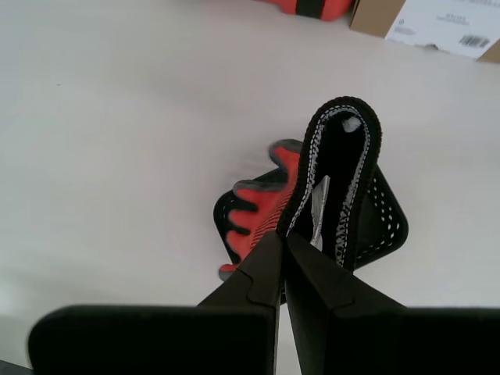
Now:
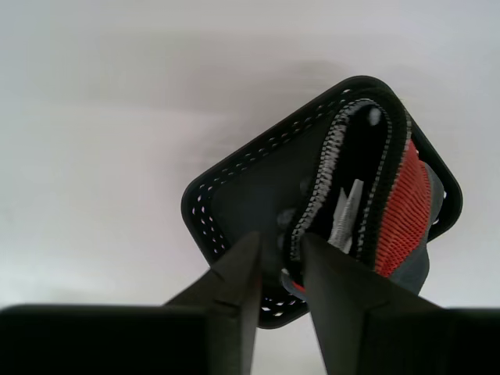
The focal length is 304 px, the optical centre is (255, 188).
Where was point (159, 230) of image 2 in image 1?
[183, 233]
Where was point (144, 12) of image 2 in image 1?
[195, 67]
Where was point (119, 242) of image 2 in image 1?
[148, 239]
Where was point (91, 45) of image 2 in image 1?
[148, 84]
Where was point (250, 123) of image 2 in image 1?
[265, 160]
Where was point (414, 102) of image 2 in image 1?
[383, 162]
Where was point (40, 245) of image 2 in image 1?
[79, 234]
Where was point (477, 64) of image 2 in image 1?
[427, 142]
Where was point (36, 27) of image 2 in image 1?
[106, 64]
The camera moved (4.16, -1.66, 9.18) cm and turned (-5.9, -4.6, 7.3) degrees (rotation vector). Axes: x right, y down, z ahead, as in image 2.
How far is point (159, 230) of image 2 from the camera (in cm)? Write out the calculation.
Same point in image 1: (183, 233)
Lens distortion: small
With the camera's turn undone = (183, 233) rotated by (5.9, 4.6, -7.3) degrees = (213, 208)
Shift in x = 213 − 159 = 54 px
Pixels from centre = 213 − 255 = -42 px
Depth = (focal length × move right − pixels from centre × move ahead) / shift = (304 × 4.16 − (-42) × 9.18) / 54 = (1264.64 − (-385.56)) / 54 = 1650.2 / 54 = 30.6 cm
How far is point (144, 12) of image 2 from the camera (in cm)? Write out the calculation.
Same point in image 1: (195, 67)
Lens distortion: small
With the camera's turn undone = (195, 67) rotated by (5.9, 4.6, -7.3) degrees = (200, 39)
Shift in x = 200 − 144 = 56 px
Pixels from centre = 200 − 255 = -55 px
Depth = (focal length × move right − pixels from centre × move ahead) / shift = (304 × 4.16 − (-55) × 9.18) / 56 = (1264.64 − (-504.9)) / 56 = 1769.54 / 56 = 31.6 cm
